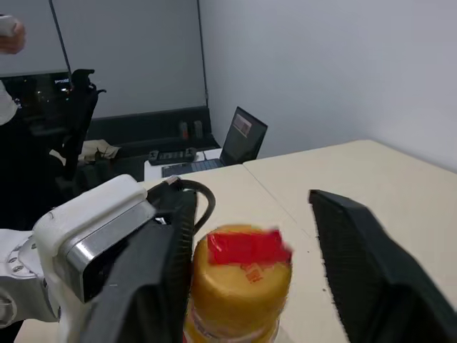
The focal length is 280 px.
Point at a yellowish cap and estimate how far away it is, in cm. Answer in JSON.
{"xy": [240, 285], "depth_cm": 8.1}
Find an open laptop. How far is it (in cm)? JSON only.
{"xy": [243, 136], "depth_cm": 95.4}
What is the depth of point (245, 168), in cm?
71.6
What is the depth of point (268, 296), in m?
0.081
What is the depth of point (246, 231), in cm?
9.5
